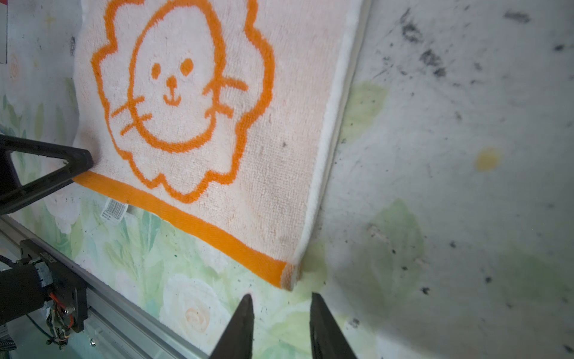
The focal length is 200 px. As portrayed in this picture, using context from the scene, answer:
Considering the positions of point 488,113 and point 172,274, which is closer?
point 488,113

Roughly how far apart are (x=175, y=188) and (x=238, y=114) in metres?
0.074

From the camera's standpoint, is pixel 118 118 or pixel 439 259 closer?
pixel 439 259

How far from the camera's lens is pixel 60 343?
1.047 feet

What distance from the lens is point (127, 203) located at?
7.03 inches

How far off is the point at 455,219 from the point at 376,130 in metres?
0.050

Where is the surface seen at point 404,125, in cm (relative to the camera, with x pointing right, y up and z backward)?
(5.6, 2.8, -9.2)

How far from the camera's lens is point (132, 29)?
153mm

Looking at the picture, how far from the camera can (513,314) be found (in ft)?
0.271

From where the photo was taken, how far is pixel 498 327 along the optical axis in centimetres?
8.5

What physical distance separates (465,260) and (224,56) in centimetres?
15.6

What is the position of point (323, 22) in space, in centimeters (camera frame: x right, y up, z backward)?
(2.0, 7.6, -9.8)

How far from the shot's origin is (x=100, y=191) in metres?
0.193

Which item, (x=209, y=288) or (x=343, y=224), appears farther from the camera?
(x=209, y=288)

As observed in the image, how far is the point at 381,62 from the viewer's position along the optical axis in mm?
93

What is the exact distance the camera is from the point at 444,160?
0.087m

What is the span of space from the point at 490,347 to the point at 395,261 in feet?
0.157

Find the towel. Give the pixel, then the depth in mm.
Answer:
[279,156], 113 mm
